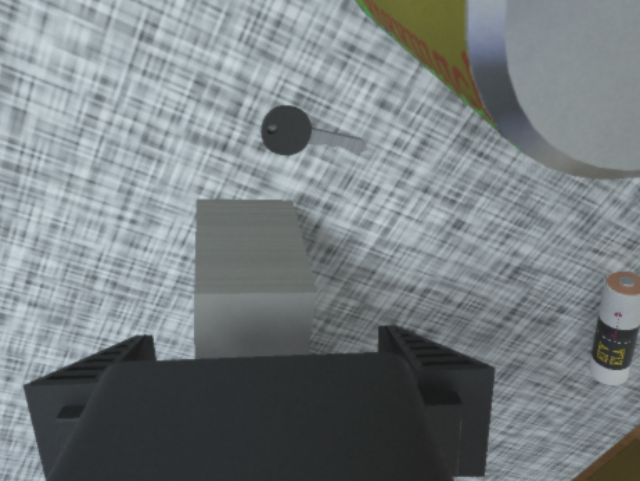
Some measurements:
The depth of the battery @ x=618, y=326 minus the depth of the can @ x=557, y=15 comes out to 19.4 cm.
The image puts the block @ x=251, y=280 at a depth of 17.4 cm.
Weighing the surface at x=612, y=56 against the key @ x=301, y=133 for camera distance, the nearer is the surface at x=612, y=56.
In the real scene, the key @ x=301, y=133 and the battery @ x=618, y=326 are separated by 18.8 cm, point to point.
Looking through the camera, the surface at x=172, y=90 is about 18.6 cm away.
